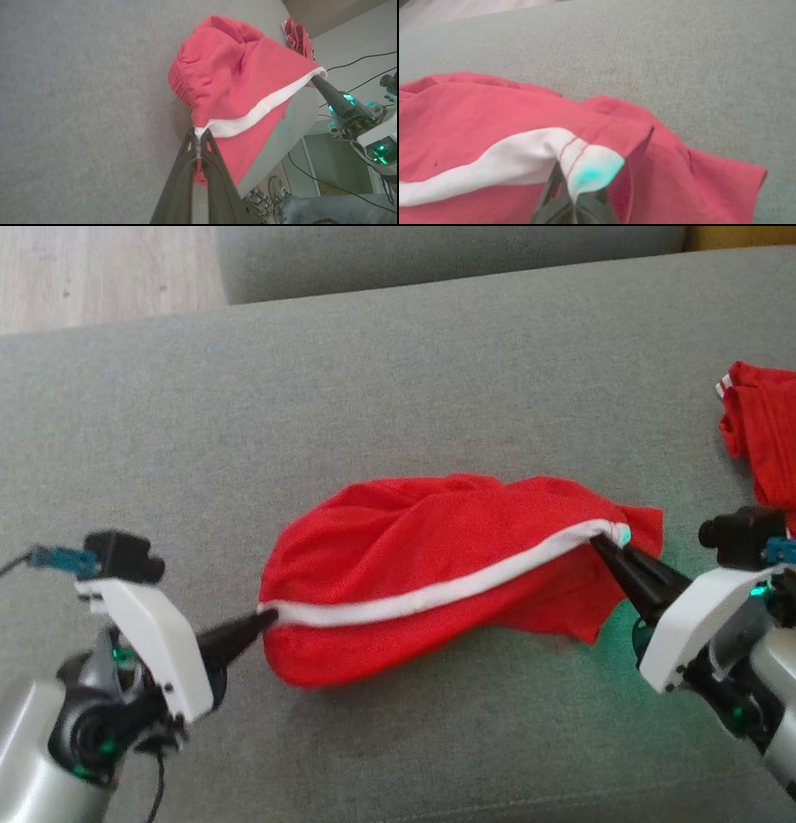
Input: is the garment at column 439, row 142 closer than 0.33 m to the camera
(Y/N)
Output: Y
Input: Depth ordering question: the spot at pixel column 608, row 23 in front of the spot at pixel column 701, row 58 relative to the camera? (Y/N)
Output: N
Input: distance from camera to the spot at pixel column 668, row 112?
Output: Roughly 0.193 m.
Input: How much is the distance from the spot at pixel column 608, row 23 to the garment at column 439, row 142?
Output: Roughly 0.209 m.
Input: From the camera, how far is the spot at pixel column 524, row 52?
Output: It's about 0.296 m away.
Input: How far does the spot at pixel column 440, row 193 lie from the point of view of this shot?
Output: That's 0.130 m.
